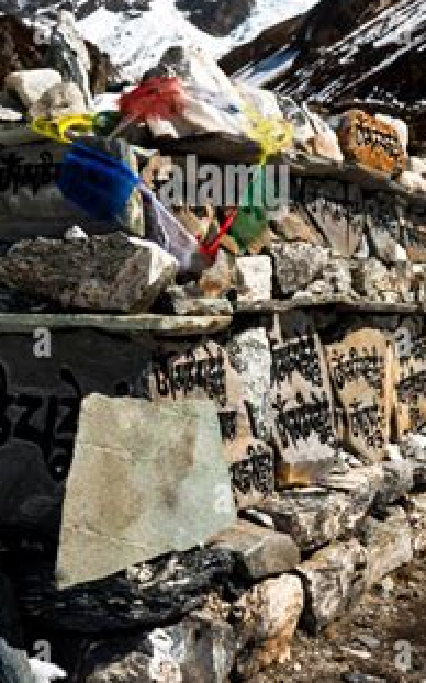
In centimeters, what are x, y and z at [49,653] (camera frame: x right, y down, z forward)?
(-73, 138, 428)

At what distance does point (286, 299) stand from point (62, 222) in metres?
1.52

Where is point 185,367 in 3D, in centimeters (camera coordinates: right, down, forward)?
(-14, 12, 464)

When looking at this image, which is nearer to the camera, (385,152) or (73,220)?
(73,220)

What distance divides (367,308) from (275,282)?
1093 millimetres

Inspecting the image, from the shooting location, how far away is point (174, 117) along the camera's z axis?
4704 millimetres

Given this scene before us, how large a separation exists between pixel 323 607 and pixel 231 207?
2.25m

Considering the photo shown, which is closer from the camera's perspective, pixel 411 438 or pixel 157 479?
pixel 157 479

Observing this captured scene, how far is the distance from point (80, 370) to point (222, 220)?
48.8 inches

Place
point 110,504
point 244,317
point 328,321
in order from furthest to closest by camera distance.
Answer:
1. point 328,321
2. point 244,317
3. point 110,504

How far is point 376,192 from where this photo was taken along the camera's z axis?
7036 mm

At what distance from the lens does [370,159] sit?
6805mm

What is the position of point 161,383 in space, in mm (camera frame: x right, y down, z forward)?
(-249, 192, 4488)

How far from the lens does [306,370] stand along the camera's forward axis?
18.8ft

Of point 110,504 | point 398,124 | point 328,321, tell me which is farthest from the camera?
point 398,124

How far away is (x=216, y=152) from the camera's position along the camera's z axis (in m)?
5.01

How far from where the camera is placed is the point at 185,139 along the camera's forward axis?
15.9 ft

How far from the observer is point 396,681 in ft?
15.5

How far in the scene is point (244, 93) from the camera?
5.54 meters

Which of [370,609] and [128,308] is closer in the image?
[128,308]

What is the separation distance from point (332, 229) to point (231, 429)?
6.52ft

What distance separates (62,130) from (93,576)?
208 centimetres

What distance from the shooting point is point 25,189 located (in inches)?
180
